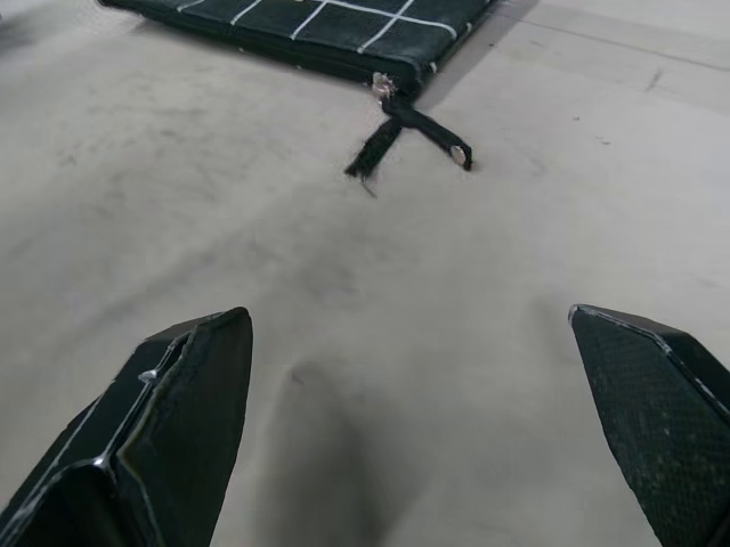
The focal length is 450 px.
Q: Depth-wise, which is further back, the point at x=285, y=499 or the point at x=364, y=326?
A: the point at x=364, y=326
Q: Give the depth of the point at x=396, y=310 relative to the camera.
A: 127 mm
Q: How far off is the point at x=364, y=326 from the point at x=285, y=499?
A: 47 mm
Q: ok so the point at x=706, y=282 and the point at x=481, y=498, which one is further away from the camera in this shot
A: the point at x=706, y=282
Q: Distance of the point at x=367, y=220 from the lens?
A: 149 mm
Q: Find out if the point at x=260, y=491 is farther than 200 mm from the camera
Write 1 for yes and 0 for no.
A: 0
